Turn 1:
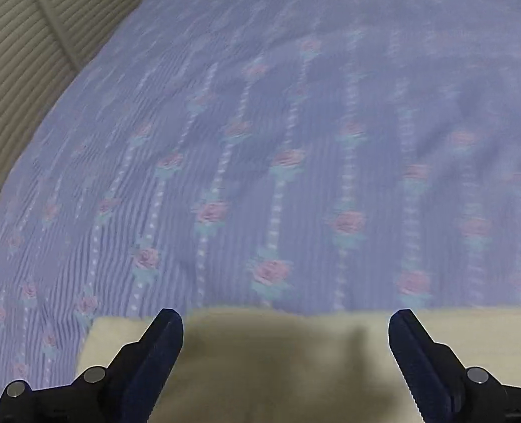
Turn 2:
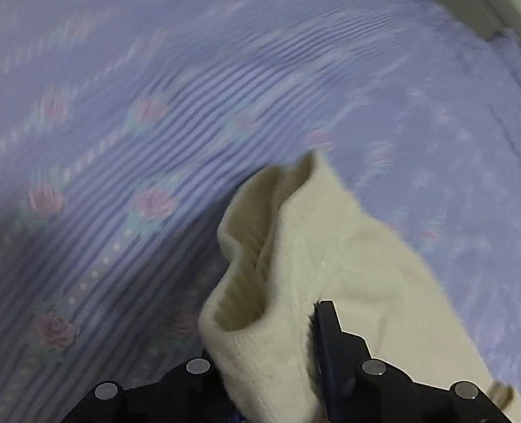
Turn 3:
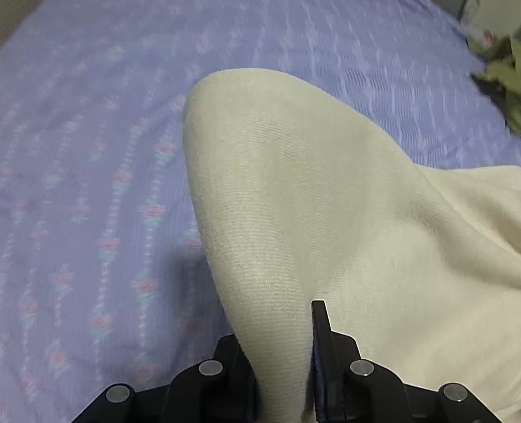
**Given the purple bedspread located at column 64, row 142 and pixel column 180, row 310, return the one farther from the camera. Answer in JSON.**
{"answer": "purple bedspread located at column 64, row 142"}

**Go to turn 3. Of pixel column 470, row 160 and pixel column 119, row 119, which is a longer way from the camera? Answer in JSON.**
{"answer": "pixel column 470, row 160"}

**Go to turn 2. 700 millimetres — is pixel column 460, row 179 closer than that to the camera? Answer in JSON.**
{"answer": true}

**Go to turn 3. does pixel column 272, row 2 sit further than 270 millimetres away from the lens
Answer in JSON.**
{"answer": true}

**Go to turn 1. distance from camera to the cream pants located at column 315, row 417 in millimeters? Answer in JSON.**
{"answer_mm": 135}

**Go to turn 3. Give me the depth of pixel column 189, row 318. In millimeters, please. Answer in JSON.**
{"answer_mm": 282}

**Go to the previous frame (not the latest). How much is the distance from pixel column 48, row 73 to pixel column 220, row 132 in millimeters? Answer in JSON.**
{"answer_mm": 132}

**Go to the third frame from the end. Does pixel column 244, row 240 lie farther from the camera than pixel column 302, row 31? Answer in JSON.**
{"answer": false}

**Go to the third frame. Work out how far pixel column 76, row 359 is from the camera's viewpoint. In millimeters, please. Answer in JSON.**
{"answer_mm": 236}

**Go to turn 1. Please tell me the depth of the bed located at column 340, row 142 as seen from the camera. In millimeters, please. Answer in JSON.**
{"answer_mm": 240}

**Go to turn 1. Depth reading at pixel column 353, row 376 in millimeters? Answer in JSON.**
{"answer_mm": 144}

